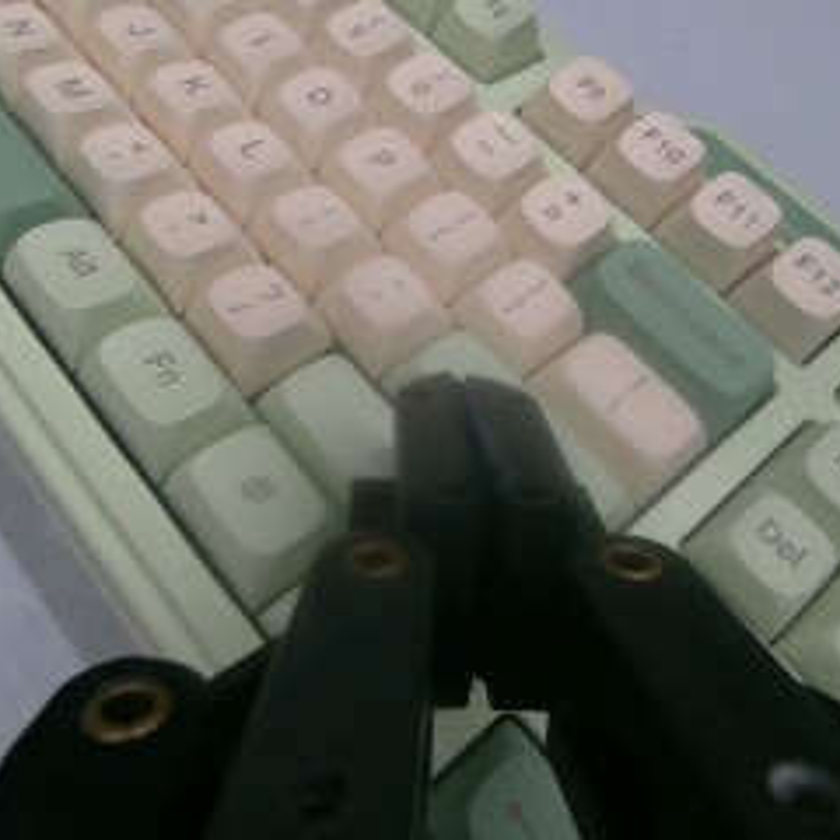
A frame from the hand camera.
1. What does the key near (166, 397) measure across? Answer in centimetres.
Probably around 1.7 cm.
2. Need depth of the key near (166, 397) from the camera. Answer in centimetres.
Around 10.8 cm.
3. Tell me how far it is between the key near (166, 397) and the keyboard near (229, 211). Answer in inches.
My estimate is 1.6 in.
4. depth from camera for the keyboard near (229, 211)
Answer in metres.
I'd estimate 0.132 m.
